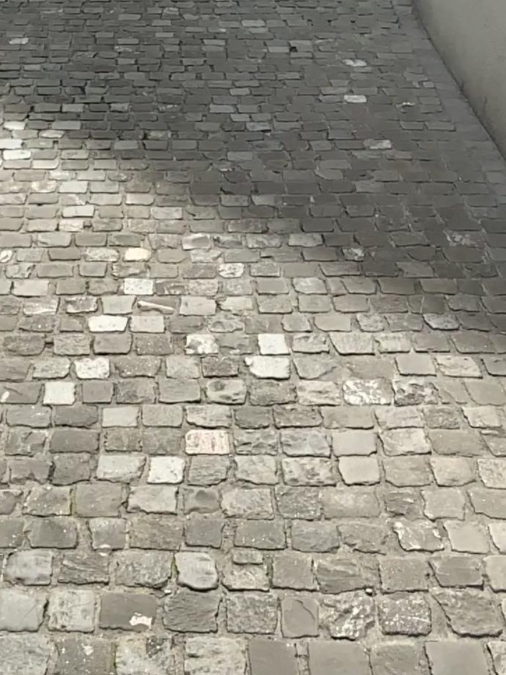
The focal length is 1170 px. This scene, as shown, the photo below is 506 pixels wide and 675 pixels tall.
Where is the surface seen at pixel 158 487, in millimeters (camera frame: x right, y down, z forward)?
(-196, 307, 2423)

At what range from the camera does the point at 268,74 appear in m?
4.85

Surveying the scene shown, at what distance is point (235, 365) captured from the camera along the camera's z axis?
285cm

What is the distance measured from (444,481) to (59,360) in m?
0.96

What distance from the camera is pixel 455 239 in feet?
11.5

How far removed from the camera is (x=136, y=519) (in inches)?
91.5

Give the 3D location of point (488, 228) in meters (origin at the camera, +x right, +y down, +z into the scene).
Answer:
(0.70, -0.33, 3.60)

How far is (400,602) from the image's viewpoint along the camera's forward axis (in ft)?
7.08

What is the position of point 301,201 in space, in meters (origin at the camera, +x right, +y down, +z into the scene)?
(0.15, -0.43, 3.73)

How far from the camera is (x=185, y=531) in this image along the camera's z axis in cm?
230

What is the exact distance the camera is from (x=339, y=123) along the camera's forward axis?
14.3 feet

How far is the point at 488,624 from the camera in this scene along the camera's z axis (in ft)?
6.96

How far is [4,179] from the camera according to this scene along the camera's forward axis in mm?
3815
